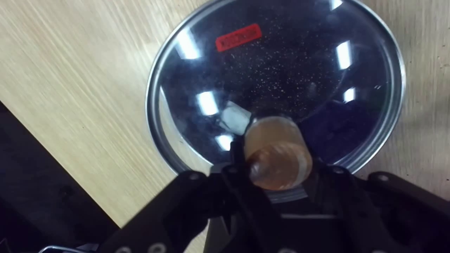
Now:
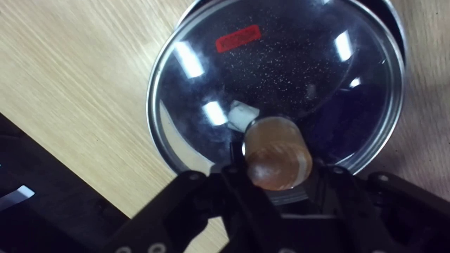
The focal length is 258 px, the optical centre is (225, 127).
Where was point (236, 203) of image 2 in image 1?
on the gripper
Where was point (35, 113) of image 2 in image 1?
[23, 91]
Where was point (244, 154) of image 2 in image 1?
moved
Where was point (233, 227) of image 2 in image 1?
on the gripper
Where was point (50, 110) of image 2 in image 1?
[39, 91]
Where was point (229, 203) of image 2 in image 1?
on the gripper
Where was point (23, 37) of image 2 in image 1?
[26, 15]
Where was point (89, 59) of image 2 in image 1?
[89, 48]
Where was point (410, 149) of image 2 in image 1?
hidden
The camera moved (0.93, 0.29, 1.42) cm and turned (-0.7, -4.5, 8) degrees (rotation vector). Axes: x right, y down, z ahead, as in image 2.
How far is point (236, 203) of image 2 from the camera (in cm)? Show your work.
Match in image 1: it moves with the camera, so can't triangulate
Estimated depth ≈ 9.8 cm
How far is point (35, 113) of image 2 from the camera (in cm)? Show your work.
Match in image 1: (23, 91)
Lens distortion: small
With the camera's turn undone = (23, 91) rotated by (0.7, 4.5, -8) degrees = (51, 115)
Parallax in x = 51 − 35 = 16 px
Pixels from centre = 51 − 225 = -174 px
Depth = (focal length × move right − pixels from centre × move ahead) ÷ parallax = (258 × 0.93 − (-174) × 1.42) ÷ 16 = (239.94 − (-247.08)) ÷ 16 = 487.02 ÷ 16 = 30.4 cm
